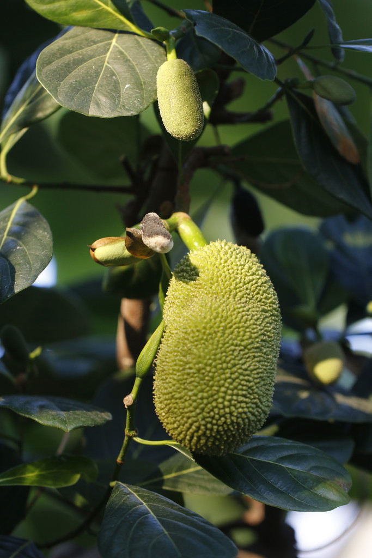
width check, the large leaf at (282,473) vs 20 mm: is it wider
Yes
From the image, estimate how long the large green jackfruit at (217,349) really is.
159 mm
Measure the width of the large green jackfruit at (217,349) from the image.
87 mm
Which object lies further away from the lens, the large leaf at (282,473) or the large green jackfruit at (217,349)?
The large leaf
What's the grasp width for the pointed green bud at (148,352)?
11 mm
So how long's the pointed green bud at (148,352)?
47 mm
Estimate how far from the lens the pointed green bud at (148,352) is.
594 mm
